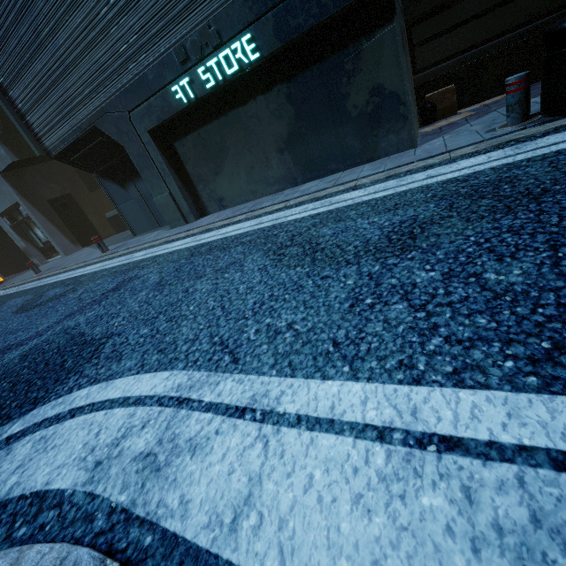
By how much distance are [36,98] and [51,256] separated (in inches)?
406

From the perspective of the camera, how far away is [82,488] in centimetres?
138

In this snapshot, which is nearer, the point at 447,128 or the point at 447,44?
the point at 447,128

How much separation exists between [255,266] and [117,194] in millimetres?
8076

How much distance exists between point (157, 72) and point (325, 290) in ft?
19.6

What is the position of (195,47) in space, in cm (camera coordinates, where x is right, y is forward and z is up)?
(-154, 494, 412)

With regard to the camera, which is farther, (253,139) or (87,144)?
(87,144)

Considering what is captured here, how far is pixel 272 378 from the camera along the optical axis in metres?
1.51

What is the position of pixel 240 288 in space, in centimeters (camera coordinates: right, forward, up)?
(-40, 267, -5)

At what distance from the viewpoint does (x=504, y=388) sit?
103 cm

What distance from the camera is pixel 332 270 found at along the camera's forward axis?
2293 millimetres

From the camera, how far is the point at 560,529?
2.29ft

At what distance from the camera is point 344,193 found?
4.33m

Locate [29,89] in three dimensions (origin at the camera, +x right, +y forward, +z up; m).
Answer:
(-6.12, 6.84, 4.67)

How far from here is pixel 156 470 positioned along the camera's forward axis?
1.29 m

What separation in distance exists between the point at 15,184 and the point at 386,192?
15.8 metres

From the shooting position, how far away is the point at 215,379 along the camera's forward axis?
1681mm

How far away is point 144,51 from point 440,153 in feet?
18.4

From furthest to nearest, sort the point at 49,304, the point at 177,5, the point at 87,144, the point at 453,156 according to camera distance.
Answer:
1. the point at 87,144
2. the point at 49,304
3. the point at 177,5
4. the point at 453,156

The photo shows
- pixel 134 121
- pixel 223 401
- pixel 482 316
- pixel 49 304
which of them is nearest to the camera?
pixel 482 316

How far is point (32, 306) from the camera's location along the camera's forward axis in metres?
6.00

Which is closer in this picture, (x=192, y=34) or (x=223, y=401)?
(x=223, y=401)

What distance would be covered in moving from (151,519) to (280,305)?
136 cm
